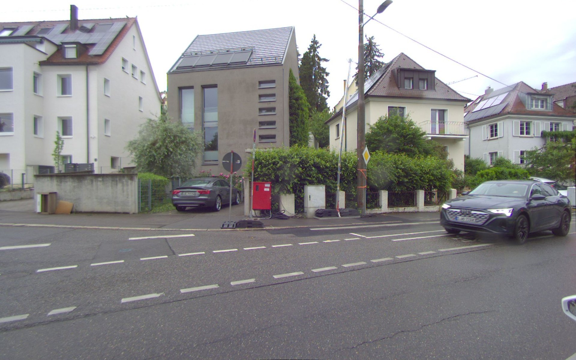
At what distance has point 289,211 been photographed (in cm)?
1133

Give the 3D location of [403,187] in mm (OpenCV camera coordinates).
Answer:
(5578, 233, 14585)

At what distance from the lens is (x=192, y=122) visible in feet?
63.9

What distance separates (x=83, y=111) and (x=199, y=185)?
16245mm

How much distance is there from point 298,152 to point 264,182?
2.23m

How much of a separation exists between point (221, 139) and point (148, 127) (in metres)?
4.77

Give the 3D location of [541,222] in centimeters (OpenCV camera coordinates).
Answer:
(689, 107, 810)

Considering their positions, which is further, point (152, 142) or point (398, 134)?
point (398, 134)

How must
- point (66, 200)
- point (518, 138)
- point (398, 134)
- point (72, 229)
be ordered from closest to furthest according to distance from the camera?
point (72, 229)
point (66, 200)
point (398, 134)
point (518, 138)

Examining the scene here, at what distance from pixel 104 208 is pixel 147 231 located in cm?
525

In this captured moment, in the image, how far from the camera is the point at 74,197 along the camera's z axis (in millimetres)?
11701

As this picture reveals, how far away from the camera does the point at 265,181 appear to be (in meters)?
10.7

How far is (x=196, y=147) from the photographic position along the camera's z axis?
51.4ft

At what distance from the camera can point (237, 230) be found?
327 inches

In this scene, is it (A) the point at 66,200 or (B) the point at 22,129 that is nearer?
(A) the point at 66,200

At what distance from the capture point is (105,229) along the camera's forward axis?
794cm

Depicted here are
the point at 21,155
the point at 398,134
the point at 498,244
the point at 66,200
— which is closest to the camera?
the point at 498,244

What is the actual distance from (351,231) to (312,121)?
1369 inches

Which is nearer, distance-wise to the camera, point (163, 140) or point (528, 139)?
point (163, 140)

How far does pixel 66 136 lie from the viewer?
21.9 metres

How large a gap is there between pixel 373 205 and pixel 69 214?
12.0m

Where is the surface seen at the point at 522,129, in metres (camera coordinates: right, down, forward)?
(25.05, -5.46, 31.82)

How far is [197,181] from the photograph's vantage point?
11824 mm
